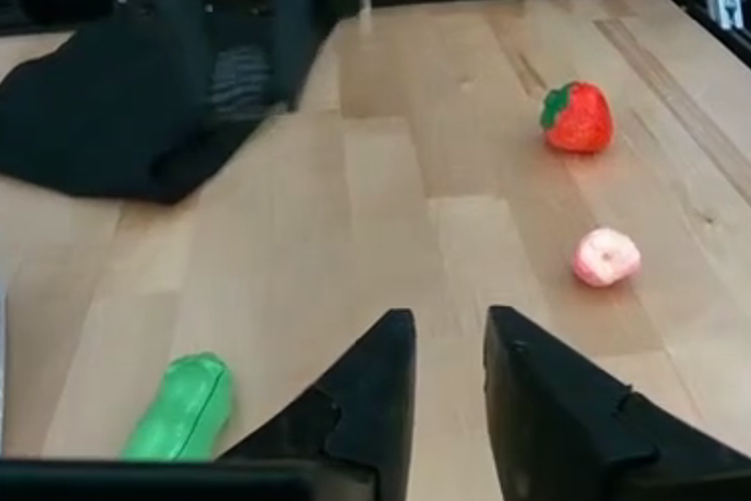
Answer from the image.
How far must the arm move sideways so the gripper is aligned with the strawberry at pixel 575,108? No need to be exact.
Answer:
right 10 centimeters
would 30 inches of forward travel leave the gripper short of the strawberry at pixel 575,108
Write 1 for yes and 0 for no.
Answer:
0
